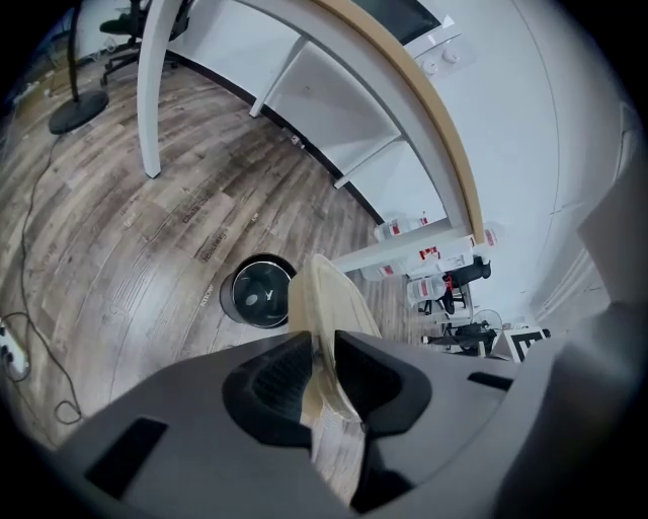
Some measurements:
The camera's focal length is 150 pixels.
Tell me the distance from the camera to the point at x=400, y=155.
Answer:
I'd say 1.104 m.
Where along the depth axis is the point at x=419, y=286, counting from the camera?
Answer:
Close to 1.854 m.
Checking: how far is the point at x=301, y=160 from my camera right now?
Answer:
It's 1.182 m away.
